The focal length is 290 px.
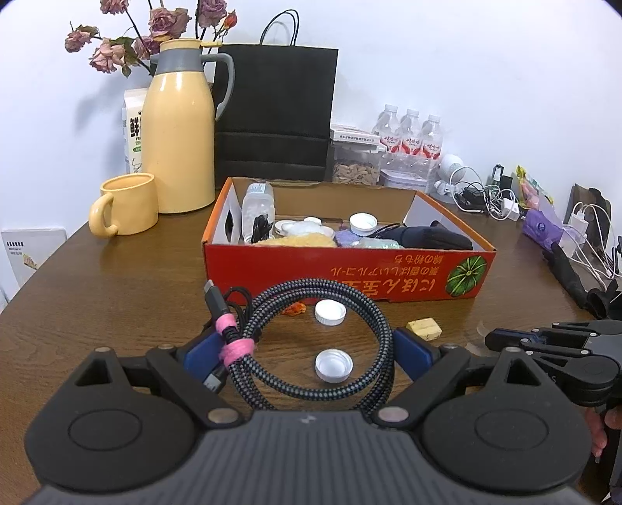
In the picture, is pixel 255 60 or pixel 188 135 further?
pixel 255 60

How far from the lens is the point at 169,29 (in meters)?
0.350

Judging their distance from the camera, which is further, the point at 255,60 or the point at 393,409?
the point at 255,60

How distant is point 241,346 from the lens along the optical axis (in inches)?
5.11

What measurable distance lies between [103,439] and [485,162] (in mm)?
977

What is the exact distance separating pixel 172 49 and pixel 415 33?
1.938 feet

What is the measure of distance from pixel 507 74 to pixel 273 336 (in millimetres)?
960

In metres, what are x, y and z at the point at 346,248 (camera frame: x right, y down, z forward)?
(0.034, -0.010, 0.262)

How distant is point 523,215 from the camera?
0.713m

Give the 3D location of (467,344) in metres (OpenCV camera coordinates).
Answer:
(0.164, 0.088, 0.259)

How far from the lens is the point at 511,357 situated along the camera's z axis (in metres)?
0.077

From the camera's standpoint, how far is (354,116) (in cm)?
66.4

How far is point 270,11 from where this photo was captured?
19.69 inches

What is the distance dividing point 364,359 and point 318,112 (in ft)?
1.632

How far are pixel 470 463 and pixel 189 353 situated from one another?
105 millimetres

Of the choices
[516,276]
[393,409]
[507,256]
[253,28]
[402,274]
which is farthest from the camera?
[253,28]

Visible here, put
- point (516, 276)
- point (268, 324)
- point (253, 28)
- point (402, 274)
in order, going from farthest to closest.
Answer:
1. point (253, 28)
2. point (516, 276)
3. point (402, 274)
4. point (268, 324)

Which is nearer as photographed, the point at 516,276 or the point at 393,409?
the point at 393,409

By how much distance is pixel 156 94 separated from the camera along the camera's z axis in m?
0.372

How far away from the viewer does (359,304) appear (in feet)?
0.520

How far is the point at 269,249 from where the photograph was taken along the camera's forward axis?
0.252 m

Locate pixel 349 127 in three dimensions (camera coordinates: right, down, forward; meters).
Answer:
(0.096, -0.314, 0.635)

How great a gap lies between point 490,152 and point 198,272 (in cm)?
87.3
